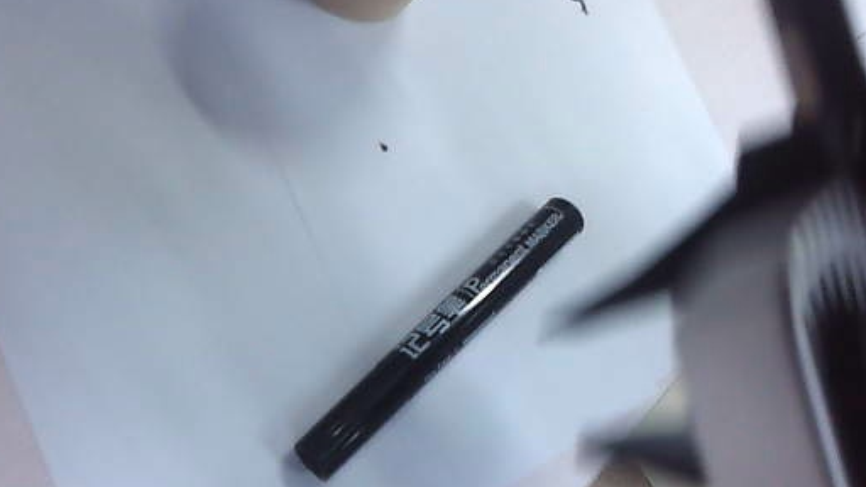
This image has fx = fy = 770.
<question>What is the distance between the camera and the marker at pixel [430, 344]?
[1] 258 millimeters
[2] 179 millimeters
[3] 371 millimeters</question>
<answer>[1] 258 millimeters</answer>
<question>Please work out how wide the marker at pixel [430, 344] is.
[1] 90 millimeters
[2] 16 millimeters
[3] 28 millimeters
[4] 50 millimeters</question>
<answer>[2] 16 millimeters</answer>
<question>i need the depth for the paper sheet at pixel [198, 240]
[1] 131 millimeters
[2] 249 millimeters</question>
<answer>[2] 249 millimeters</answer>
